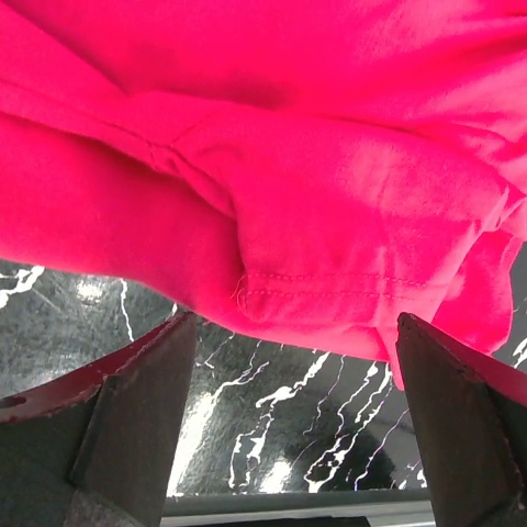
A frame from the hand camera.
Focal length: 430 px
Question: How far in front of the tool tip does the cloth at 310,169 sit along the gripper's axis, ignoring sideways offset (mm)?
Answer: For the fingertips to be even with the cloth at 310,169, the arm must advance 32 millimeters.

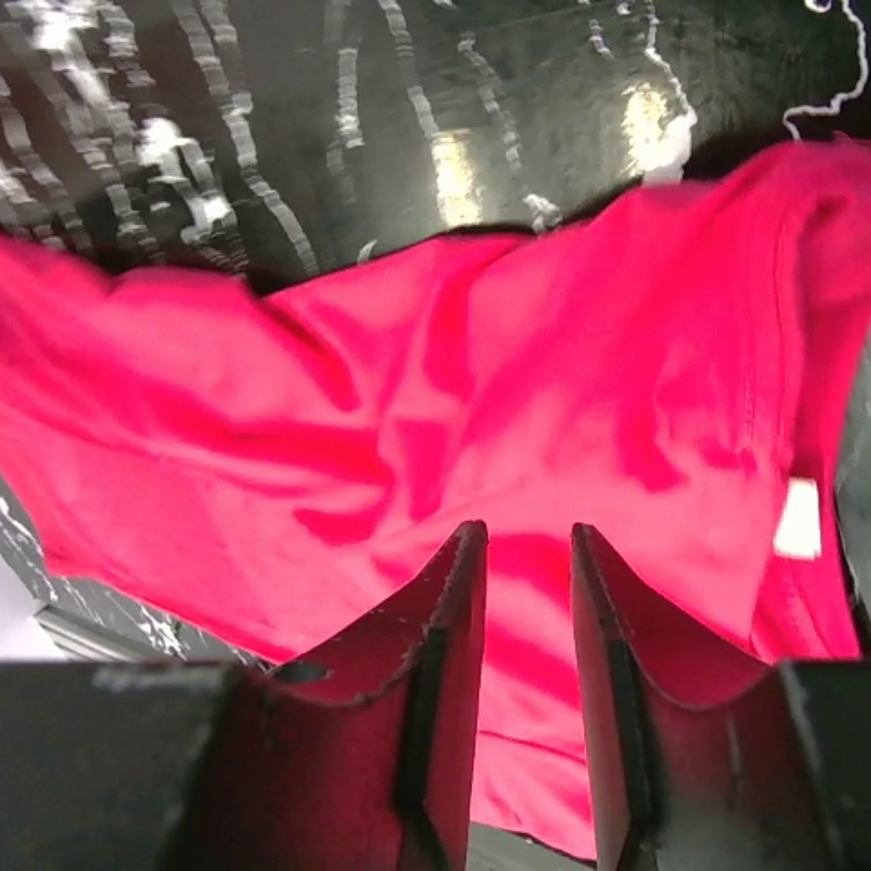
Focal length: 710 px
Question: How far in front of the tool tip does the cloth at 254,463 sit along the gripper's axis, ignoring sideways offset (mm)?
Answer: For the fingertips to be even with the cloth at 254,463, the arm must advance 111 millimeters.

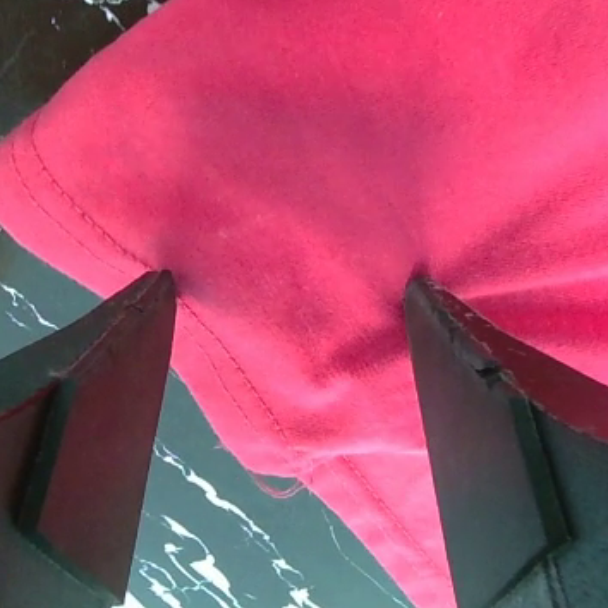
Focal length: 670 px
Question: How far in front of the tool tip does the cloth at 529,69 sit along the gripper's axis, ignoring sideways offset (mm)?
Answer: For the fingertips to be even with the cloth at 529,69, the arm must advance 12 millimeters.

